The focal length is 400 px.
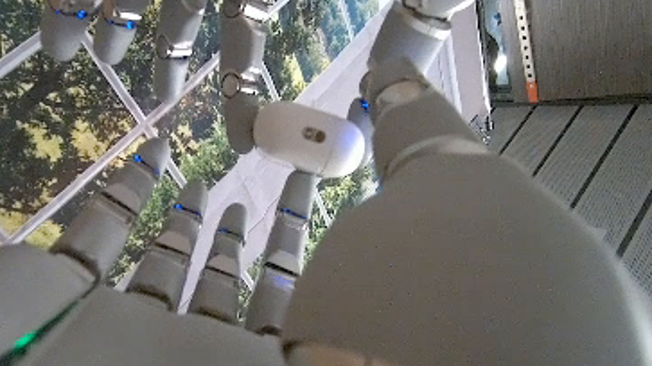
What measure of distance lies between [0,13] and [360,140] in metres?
0.403

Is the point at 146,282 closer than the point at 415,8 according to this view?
Yes

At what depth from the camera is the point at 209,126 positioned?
54.0 cm

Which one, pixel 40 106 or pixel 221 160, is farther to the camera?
pixel 221 160

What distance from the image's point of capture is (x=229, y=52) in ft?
0.571

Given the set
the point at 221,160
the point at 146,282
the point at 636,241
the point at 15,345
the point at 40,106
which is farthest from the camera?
the point at 636,241

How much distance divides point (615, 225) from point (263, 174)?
155.3 centimetres

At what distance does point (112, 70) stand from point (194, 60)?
109mm

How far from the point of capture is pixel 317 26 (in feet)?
2.203

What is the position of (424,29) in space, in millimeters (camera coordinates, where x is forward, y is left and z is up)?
(163, -34, 51)

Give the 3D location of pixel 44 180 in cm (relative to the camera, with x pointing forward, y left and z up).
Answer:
(39.2, 31.2, 0.4)

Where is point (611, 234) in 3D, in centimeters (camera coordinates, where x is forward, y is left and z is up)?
(166.5, -99.7, -18.5)

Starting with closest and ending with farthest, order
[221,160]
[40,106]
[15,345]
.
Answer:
1. [15,345]
2. [40,106]
3. [221,160]

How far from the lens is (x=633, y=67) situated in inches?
79.08

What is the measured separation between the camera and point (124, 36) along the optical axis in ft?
0.568

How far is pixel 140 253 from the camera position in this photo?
486mm

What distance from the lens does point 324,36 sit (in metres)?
0.687

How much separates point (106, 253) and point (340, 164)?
9.1 cm

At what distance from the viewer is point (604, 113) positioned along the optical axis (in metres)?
2.094

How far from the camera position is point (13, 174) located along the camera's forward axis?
1.216 ft

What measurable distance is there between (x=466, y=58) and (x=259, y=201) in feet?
2.241

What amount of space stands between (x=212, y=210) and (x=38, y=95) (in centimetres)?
25.9

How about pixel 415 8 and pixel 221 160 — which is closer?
pixel 415 8
